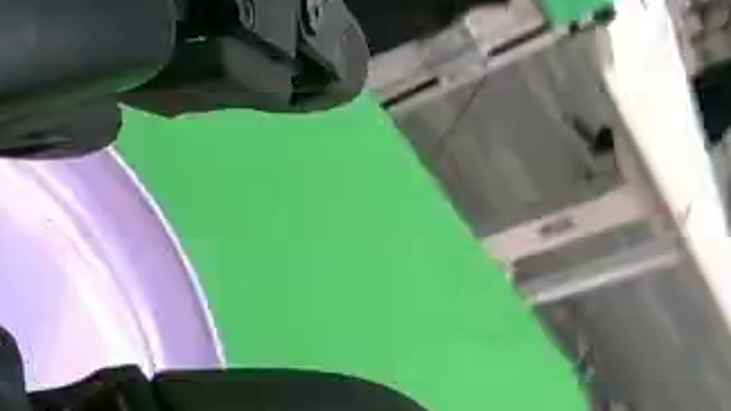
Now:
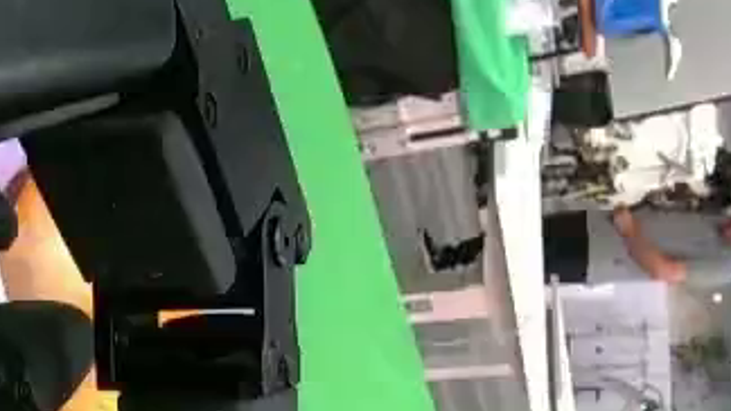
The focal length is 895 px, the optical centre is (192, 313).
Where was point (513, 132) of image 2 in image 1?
[609, 11]
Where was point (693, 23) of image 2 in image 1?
out of view
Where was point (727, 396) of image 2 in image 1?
out of view
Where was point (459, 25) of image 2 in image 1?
out of view
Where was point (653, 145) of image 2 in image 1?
out of view
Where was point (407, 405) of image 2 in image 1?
[529, 388]
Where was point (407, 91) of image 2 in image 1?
[471, 2]
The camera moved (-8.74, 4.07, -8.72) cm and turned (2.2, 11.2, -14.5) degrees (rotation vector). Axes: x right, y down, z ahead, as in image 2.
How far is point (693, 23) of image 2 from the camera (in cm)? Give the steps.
Match in image 1: out of view, so can't triangulate
Estimated depth ≈ 137.0 cm
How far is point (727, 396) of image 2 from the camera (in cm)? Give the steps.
Match in image 1: out of view, so can't triangulate
Estimated depth ≈ 526.7 cm
